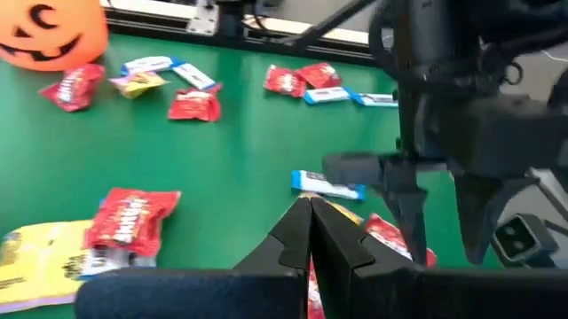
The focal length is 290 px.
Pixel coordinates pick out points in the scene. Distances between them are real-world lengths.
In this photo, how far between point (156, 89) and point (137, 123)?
8.3cm

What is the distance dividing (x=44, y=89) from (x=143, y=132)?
15.5 centimetres

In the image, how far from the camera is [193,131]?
405mm

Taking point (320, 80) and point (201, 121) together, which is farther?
point (320, 80)

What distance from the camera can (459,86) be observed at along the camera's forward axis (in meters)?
0.19

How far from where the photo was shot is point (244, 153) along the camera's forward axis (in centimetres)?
39.4

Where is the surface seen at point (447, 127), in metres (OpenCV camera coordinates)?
(0.105, -0.023, 0.185)

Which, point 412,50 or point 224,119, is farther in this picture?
point 224,119

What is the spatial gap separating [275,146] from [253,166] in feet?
0.17

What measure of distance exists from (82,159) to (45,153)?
4.3cm

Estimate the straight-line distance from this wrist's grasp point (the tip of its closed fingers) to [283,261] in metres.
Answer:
0.05

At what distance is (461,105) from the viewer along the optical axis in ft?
0.57

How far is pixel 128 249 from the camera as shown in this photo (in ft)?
0.85

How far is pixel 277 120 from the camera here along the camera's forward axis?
0.45 meters

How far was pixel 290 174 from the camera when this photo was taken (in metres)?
0.38

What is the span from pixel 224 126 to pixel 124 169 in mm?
145

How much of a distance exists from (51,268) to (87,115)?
0.22 meters

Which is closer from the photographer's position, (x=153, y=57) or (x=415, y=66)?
(x=415, y=66)

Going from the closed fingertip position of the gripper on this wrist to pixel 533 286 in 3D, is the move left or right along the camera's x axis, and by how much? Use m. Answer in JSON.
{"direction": "right", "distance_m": 0.021}

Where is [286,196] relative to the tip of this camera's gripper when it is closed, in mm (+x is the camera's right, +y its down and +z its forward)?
(-10, 23, 248)

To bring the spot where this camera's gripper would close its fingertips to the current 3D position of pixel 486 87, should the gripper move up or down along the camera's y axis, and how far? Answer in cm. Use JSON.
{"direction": "up", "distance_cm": 6.7}

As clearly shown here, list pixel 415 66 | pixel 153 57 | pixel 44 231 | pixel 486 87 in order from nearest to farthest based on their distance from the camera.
pixel 486 87 → pixel 415 66 → pixel 44 231 → pixel 153 57

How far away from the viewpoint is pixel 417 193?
210mm

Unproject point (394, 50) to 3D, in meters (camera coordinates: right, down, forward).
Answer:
(0.083, -0.086, 0.219)

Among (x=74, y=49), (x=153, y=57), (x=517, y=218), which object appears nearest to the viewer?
(x=517, y=218)

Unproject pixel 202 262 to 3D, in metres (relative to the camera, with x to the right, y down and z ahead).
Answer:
(-0.083, 0.100, 0.285)

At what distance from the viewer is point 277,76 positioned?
0.52 m
